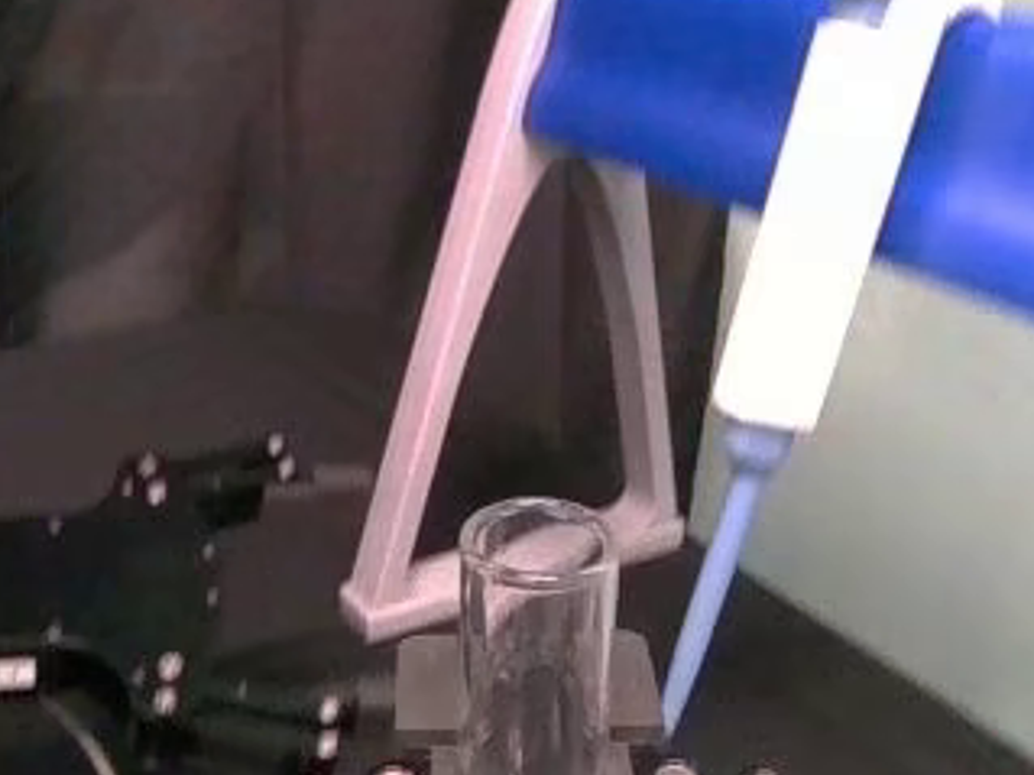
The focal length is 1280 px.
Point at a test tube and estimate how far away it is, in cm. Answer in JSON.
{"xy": [546, 669], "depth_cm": 13.7}
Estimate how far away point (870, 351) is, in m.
0.872
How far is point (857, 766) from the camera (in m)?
0.468
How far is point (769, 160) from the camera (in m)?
0.380
